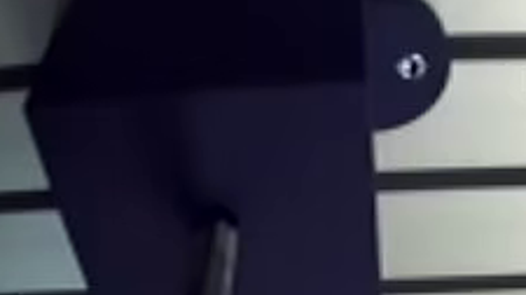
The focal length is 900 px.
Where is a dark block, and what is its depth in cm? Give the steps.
Position in the image: (199, 113)
Edge pixels: (37, 144), (371, 127)
Size in the image = √((371 − 37)² + (144 − 127)²) = 334 px
Physical size ≈ 7.3 cm
Distance = focal length × physical size ÷ size in the image = 900 × 7.3 ÷ 334 = 19.7 cm
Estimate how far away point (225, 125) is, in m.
0.187
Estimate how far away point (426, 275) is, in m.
0.319
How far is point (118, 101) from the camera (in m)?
0.182
